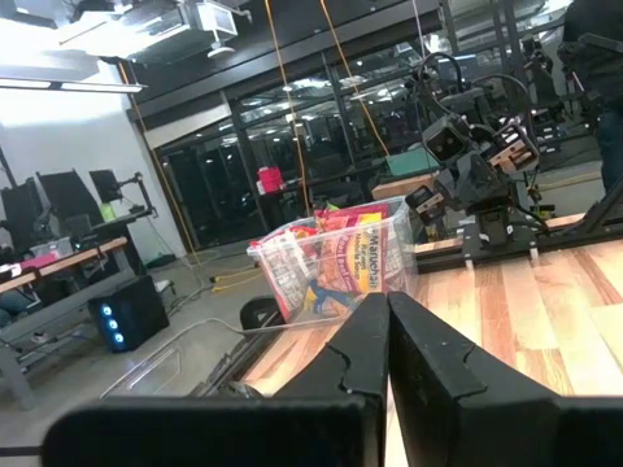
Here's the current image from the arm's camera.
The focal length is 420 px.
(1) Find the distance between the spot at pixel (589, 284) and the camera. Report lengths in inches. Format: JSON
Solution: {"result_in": 20.6}
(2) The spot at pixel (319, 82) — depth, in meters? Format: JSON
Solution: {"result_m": 4.768}
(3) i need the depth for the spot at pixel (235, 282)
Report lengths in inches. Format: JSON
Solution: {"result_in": 176.3}
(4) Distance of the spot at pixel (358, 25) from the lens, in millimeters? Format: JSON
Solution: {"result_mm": 4558}
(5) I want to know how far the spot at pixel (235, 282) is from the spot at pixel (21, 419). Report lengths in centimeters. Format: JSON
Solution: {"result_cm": 208.1}
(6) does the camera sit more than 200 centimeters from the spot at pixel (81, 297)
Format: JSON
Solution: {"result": true}
